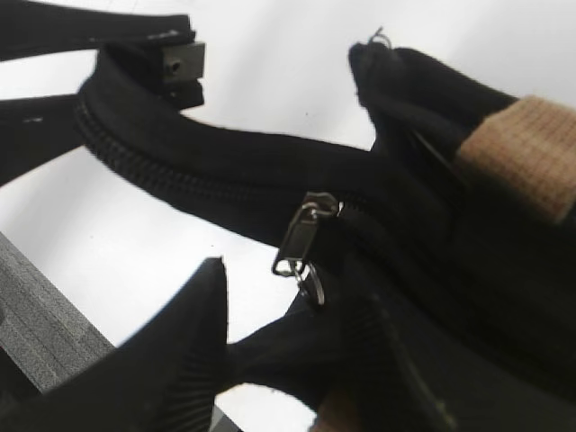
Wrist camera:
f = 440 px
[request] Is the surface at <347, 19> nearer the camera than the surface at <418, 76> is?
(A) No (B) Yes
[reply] (A) No
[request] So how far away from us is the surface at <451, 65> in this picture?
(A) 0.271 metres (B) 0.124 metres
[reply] (A) 0.271 metres
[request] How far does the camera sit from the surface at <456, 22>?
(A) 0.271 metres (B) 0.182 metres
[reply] (A) 0.271 metres
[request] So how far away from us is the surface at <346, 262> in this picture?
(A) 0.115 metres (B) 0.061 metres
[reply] (A) 0.115 metres
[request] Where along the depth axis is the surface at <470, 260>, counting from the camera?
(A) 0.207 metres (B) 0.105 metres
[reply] (B) 0.105 metres
